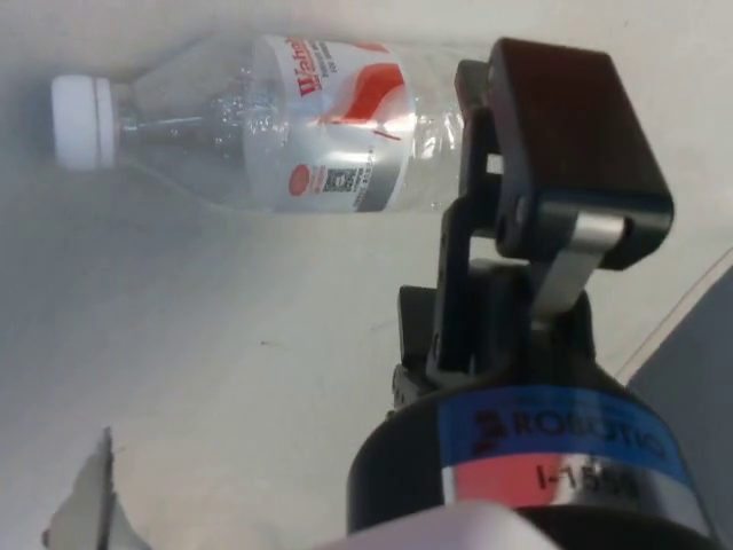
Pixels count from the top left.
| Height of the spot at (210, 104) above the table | 0.05 m |
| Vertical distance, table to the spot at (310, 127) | 0.06 m |
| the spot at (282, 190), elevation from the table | 0.06 m |
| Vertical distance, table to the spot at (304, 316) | 0.00 m |
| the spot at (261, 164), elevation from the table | 0.06 m |
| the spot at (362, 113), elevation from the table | 0.06 m |
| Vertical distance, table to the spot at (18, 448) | 0.00 m |
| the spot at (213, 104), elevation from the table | 0.05 m |
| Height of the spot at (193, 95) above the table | 0.04 m |
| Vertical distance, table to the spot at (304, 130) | 0.06 m |
